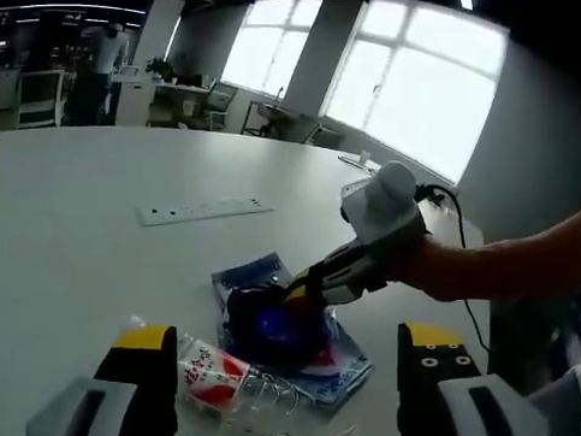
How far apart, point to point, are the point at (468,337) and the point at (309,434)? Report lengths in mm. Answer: 395 mm
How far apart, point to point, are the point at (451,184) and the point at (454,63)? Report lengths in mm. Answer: 1231 mm
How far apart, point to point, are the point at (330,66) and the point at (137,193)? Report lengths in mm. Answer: 2922 mm
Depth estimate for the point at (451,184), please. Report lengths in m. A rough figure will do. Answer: 2.01 m
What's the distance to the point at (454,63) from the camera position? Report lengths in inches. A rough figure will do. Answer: 69 in
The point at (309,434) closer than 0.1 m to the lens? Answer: No
